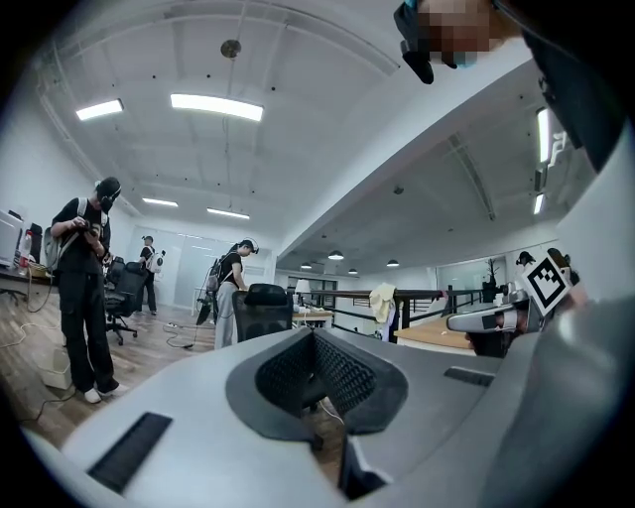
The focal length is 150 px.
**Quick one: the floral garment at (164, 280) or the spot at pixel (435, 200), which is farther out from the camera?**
This photo doesn't show any floral garment.

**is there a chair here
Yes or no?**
Yes.

